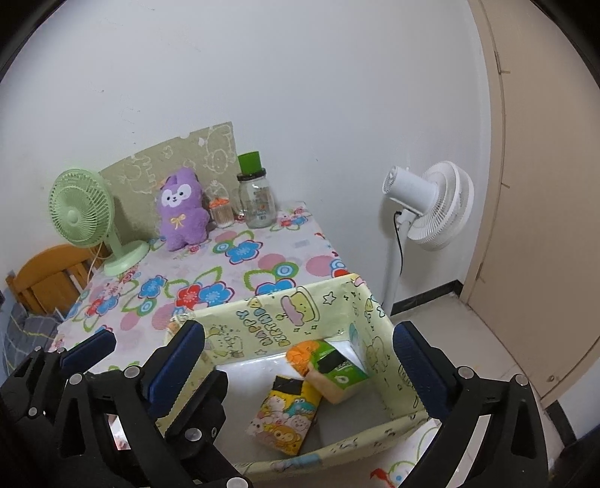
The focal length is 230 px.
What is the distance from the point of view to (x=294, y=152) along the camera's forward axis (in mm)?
629

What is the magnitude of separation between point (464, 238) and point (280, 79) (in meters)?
1.085

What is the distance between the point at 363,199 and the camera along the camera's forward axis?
751mm

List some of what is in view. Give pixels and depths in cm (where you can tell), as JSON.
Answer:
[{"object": "green-and-orange tissue pack", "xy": [330, 369], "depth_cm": 18.9}, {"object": "flowered table", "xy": [240, 270], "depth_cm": 43.3}, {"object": "glass jar", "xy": [257, 202]}, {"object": "yellow cartoon pack", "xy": [288, 416], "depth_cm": 17.0}, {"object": "yellow cartoon-print box", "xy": [300, 323], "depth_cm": 23.1}, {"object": "purple plush", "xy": [182, 214], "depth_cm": 52.9}]

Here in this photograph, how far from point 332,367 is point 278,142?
60.2cm

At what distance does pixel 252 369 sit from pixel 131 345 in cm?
23.5

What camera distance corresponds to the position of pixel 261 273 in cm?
41.5

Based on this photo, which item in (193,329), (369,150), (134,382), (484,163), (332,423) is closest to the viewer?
(134,382)

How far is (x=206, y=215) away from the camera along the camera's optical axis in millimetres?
570

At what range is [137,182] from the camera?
560 millimetres

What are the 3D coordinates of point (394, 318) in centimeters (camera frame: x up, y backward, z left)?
(-33.4, -116.6, -52.9)

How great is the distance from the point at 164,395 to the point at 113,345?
0.366ft

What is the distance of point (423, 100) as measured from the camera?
0.585 m

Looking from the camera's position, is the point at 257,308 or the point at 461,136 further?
the point at 461,136

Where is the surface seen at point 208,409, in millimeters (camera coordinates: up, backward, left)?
(-70, -83, 41)

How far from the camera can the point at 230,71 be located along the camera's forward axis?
1.521ft

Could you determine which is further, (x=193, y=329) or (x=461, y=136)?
(x=461, y=136)

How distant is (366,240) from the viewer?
84.1cm
